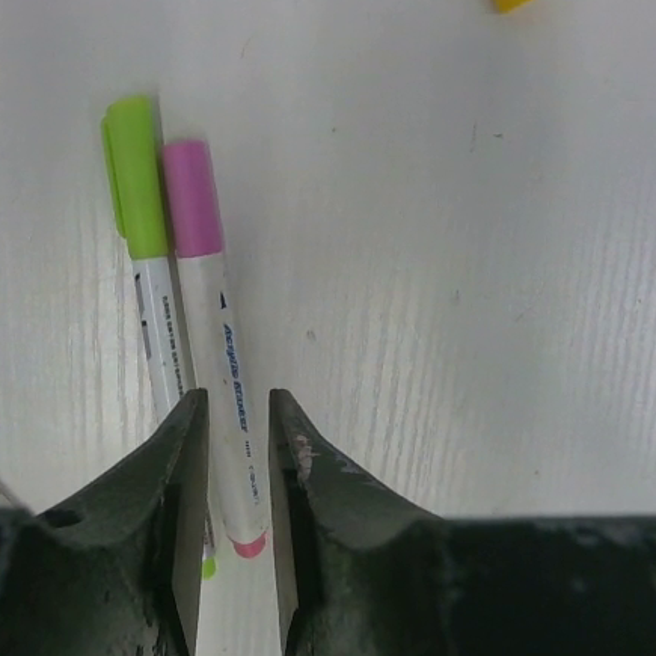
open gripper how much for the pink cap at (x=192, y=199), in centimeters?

1.3 centimeters.

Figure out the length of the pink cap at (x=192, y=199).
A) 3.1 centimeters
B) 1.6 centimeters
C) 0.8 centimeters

A)

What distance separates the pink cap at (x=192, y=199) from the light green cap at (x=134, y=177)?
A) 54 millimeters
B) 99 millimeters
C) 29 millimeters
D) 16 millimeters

D)

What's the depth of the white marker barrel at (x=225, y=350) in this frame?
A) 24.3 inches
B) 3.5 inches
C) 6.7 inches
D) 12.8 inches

C)

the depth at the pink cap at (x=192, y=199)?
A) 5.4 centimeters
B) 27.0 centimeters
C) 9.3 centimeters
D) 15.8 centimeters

D)

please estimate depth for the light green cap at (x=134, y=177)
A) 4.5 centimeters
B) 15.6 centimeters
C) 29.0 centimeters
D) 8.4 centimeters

B)

